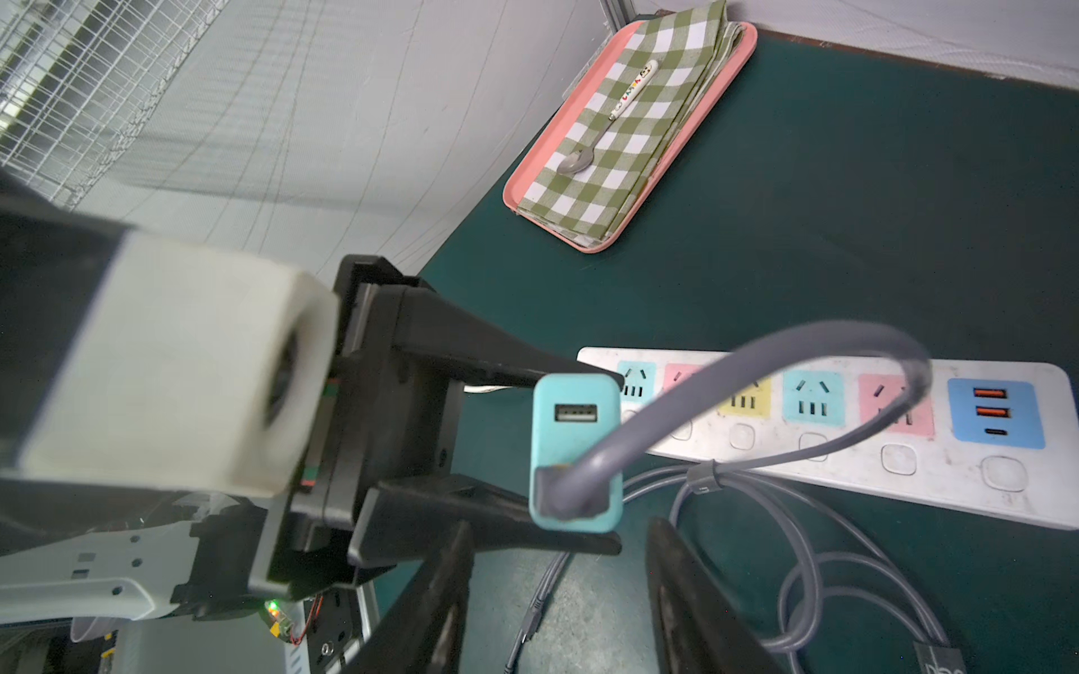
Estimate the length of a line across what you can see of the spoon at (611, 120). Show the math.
Actual size ≈ 16.9 cm
Endpoints: (565, 174), (654, 73)
Size in the image = √((654 - 565)² + (174 - 73)²) = 135 px
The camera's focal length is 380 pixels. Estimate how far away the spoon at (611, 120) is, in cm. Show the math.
Distance from the camera = focal length × actual size / size in the image = 380 × 16.9 / 135 = 47.6 cm
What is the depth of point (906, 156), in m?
0.317
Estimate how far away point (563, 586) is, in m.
0.315
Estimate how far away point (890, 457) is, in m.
0.227
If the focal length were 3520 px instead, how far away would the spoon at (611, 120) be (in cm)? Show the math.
Distance from the camera = focal length × actual size / size in the image = 3520 × 16.9 / 135 = 440.7 cm
